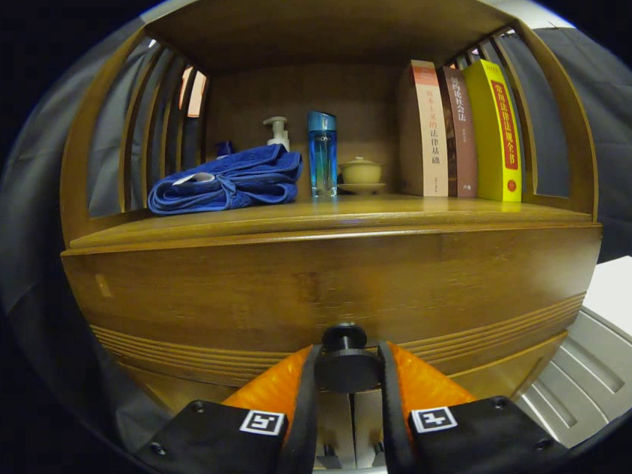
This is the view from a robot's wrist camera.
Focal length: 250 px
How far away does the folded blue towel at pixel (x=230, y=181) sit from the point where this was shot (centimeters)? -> 23.8 cm
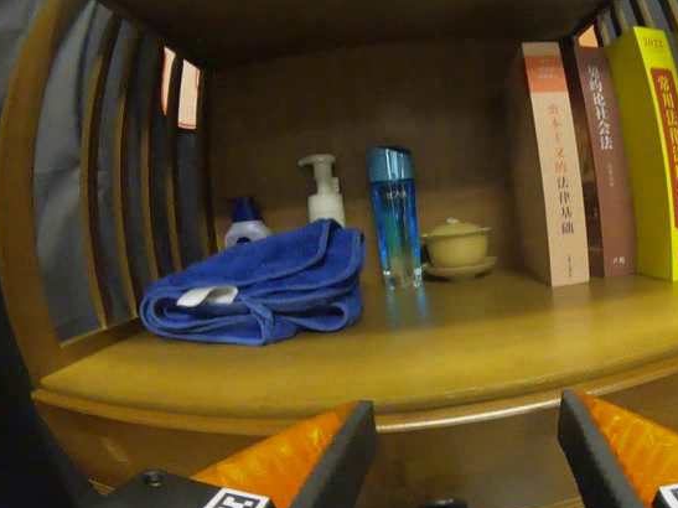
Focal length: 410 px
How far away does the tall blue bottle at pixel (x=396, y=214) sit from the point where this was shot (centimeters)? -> 46.8 cm
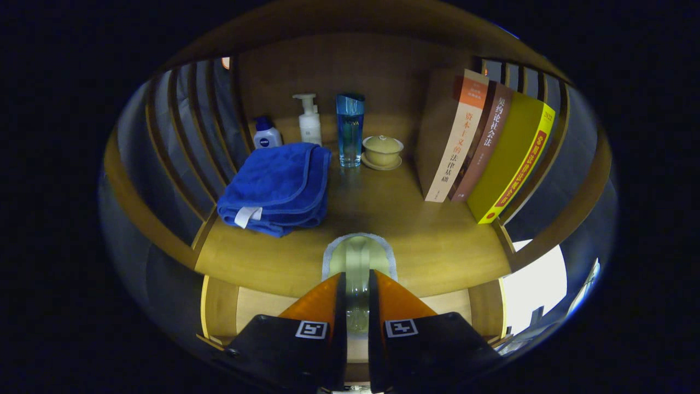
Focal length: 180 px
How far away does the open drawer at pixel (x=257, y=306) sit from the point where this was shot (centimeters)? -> 26.4 cm
